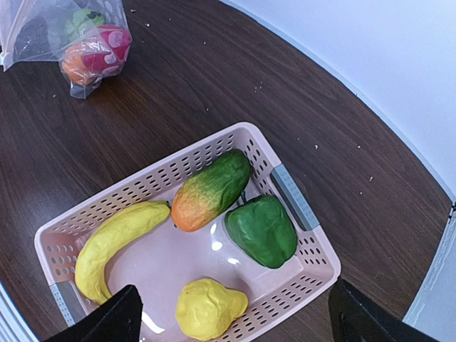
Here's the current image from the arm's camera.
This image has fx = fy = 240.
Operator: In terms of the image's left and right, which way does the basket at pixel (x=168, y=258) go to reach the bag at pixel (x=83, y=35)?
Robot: left
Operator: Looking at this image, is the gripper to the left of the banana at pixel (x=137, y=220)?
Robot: no
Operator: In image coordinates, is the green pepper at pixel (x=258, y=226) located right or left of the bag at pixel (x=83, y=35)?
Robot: right
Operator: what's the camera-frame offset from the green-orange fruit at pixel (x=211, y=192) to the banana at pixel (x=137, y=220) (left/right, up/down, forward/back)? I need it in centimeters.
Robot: left 8.0 cm, down 3.0 cm, back 2.3 cm
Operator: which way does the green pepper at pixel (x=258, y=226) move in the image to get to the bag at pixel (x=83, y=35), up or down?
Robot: up
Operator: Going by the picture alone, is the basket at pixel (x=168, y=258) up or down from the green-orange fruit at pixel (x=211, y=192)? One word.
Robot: down
